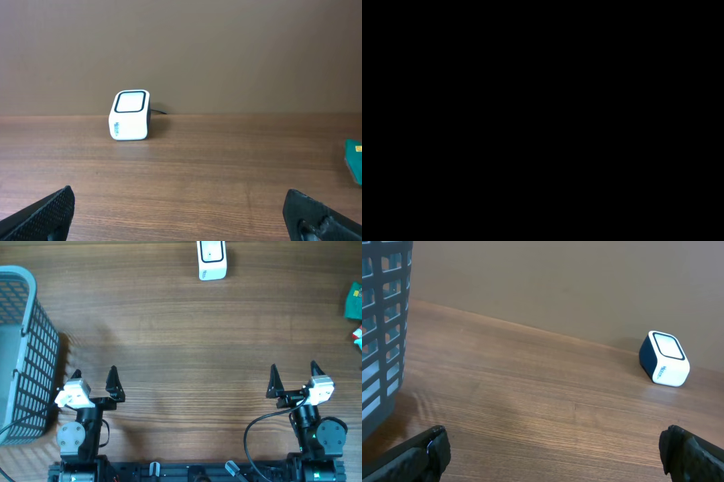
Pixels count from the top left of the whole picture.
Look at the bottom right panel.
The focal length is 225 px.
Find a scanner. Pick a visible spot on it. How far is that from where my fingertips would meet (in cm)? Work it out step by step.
Where the fingertips would meet: pixel (555, 437), depth: about 9.5 cm
Scanner: pixel (664, 358), depth: about 51.5 cm
Ahead = object depth - fingertip depth = 51.5 - 9.5 = 42.0 cm
Right of the fingertips: about 24.6 cm
Down from the fingertips: about -3.4 cm
Distance = sqrt(ahead^2 + right^2 + down^2) = sqrt(42.0^2 + 24.6^2 + (-3.4)^2) = 48.8 cm
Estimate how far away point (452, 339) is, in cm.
46.0
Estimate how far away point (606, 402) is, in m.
0.42
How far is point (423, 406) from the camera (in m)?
0.30
